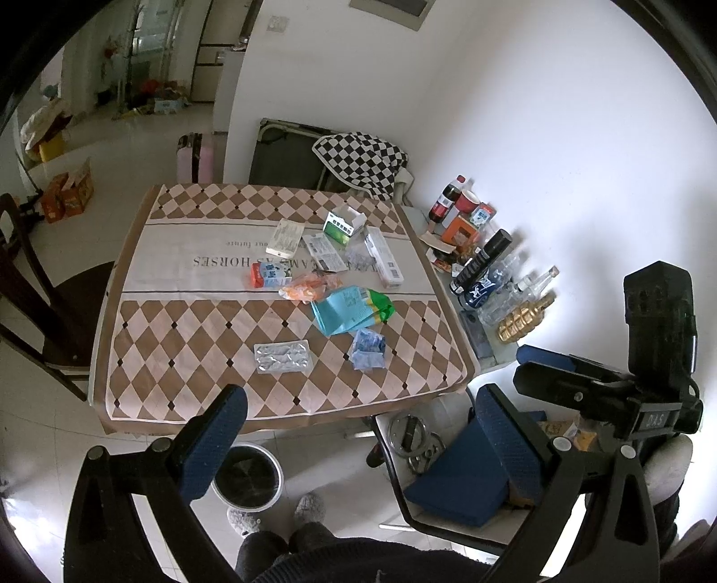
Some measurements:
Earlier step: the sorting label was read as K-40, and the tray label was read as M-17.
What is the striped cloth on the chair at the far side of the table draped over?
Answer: It's checkered, not striped, and hangs over the chair's back.
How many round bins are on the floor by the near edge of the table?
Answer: There is one round bin.
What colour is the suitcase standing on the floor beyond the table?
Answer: The suitcase is pink.
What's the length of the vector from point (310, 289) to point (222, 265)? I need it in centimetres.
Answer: 21.2
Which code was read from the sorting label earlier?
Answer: K-40
